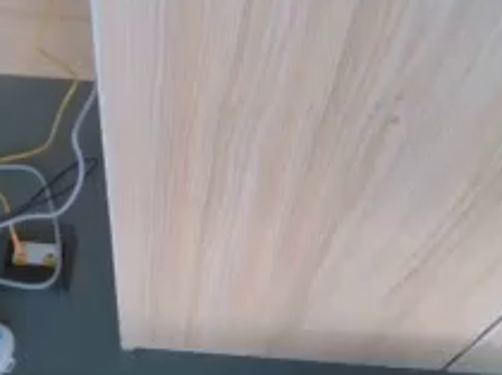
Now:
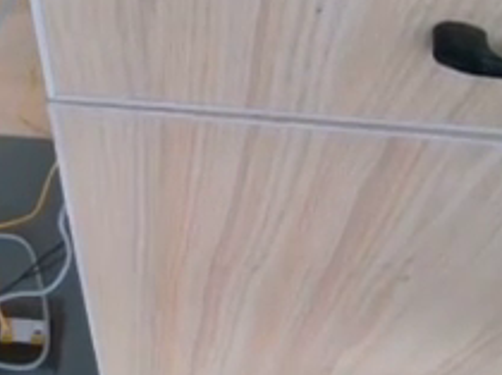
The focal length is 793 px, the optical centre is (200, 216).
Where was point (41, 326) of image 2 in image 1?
[53, 249]
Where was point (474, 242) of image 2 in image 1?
[456, 74]
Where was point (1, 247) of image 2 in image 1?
[13, 176]
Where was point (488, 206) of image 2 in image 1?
[467, 29]
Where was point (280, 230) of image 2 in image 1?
[283, 63]
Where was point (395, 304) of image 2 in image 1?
[387, 156]
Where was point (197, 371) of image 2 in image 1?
[204, 250]
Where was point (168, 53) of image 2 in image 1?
out of view
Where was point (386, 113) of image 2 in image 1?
out of view
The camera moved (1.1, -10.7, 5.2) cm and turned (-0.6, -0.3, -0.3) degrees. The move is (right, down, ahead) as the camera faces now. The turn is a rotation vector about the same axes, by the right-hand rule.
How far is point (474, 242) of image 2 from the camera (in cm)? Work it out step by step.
In image 1: (456, 74)
Lens distortion: small
Without the rotation = (456, 74) rotated by (0.6, 0.3, 0.3) degrees = (462, 67)
Shift in y = 67 − 242 = -175 px
Pixels from centre = 67 − 216 = -149 px
Depth = (focal length × move down − pixels from centre × move ahead) / shift = (793 × (-10.7) − (-149) × 5.2) / (-175) = (-8485.1 − (-774.8)) / (-175) = -7710.3 / (-175) = 44.1 cm
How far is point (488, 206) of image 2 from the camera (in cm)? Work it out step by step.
In image 1: (467, 29)
Lens distortion: small
Without the rotation = (467, 29) rotated by (0.6, 0.3, 0.3) degrees = (473, 21)
Shift in y = 21 − 206 = -185 px
Pixels from centre = 21 − 216 = -195 px
Depth = (focal length × move down − pixels from centre × move ahead) / shift = (793 × (-10.7) − (-195) × 5.2) / (-185) = (-8485.1 − (-1014)) / (-185) = -7471.1 / (-185) = 40.4 cm
